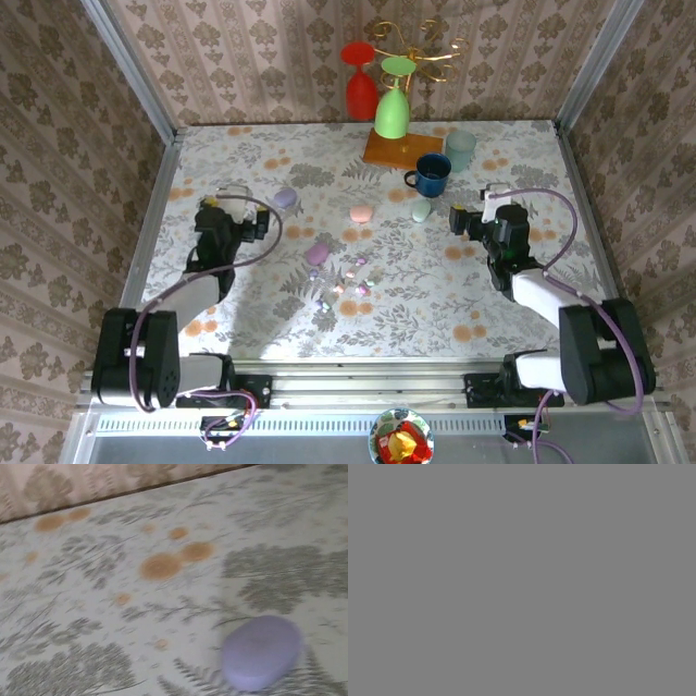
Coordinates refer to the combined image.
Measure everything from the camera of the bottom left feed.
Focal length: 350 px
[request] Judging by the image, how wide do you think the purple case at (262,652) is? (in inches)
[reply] Around 1.7 inches across.
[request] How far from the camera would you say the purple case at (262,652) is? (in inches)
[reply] Roughly 9.0 inches.
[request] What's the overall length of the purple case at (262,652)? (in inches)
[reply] Estimated 2.4 inches.
